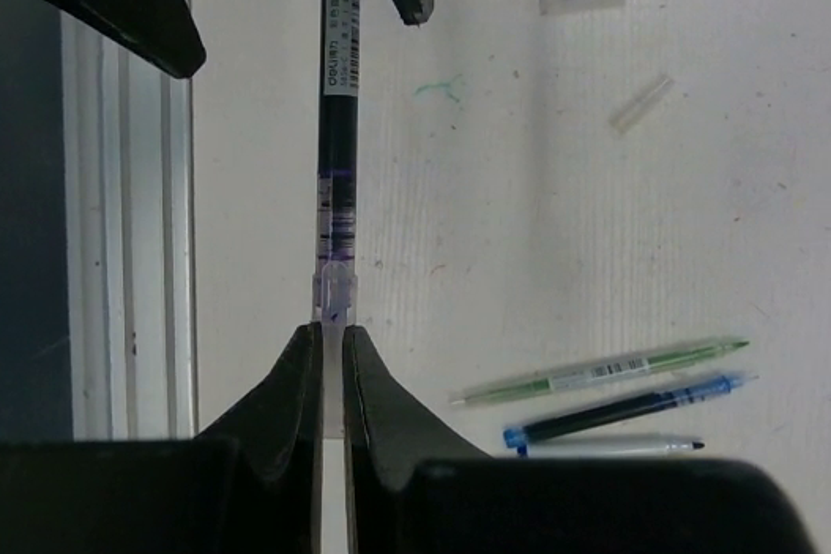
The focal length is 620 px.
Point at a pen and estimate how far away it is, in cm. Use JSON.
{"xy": [644, 404], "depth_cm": 30.5}
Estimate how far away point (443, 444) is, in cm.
7.8
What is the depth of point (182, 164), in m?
0.372
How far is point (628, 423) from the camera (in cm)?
31.3
